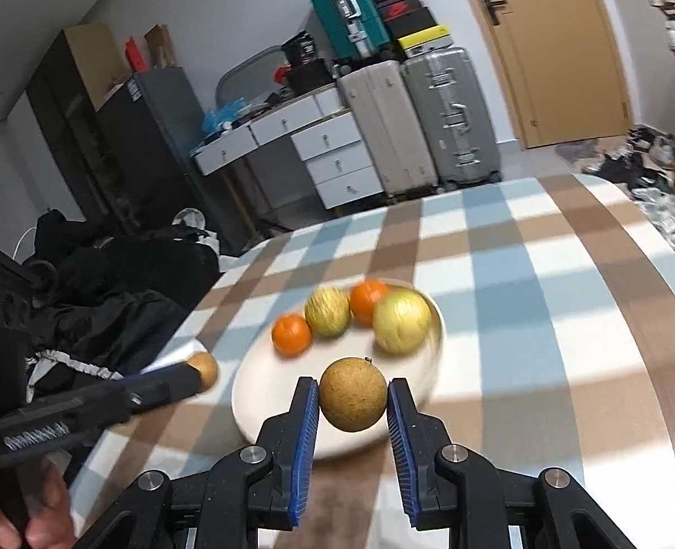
Depth comparison between pixel (415, 453) and pixel (412, 87): which is farther?
=> Pixel (412, 87) is the more distant one.
From the camera, how far is pixel (444, 282) in metres?
=> The depth is 0.361 m.
Which of the two, pixel (497, 460) or pixel (527, 213), is further from the camera?
=> I'd go with pixel (527, 213).
